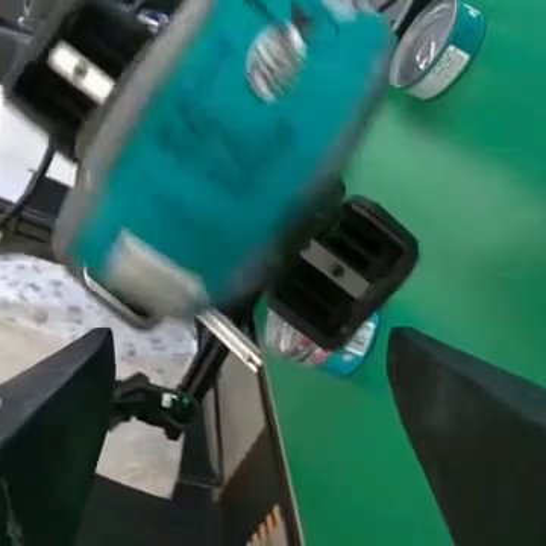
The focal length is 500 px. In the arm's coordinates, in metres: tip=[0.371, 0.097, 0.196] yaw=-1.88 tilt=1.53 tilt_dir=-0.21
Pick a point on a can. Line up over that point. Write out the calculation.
Can: pixel (219, 152)
Where the gripper would land: right of the image
Error right in the image ≈ 0.038 m (as if seen from straight overhead; perspective puts the point's pixel left of the landing spot)
Error up in the image ≈ -0.011 m
Image right, in the arm's axes = (cos(yaw), sin(yaw)) = (cos(-1.88), sin(-1.88)) = (-0.304, -0.953)
Image up, in the arm's axes = (-sin(yaw), cos(yaw)) = (0.953, -0.304)
Move = error right × image right + error up × image up = 0.038 × (-0.304, -0.953) + (-0.011) × (0.953, -0.304) = (-0.022, -0.033) m
New position = tip + move = (0.371, 0.097) + (-0.022, -0.033) = (0.349, 0.064) m
Distance to move = √((-0.022)² + (-0.033)²) = 0.040 m
Lined up already (within 0.02 m)? 0.040 ≥ 0.02, so no
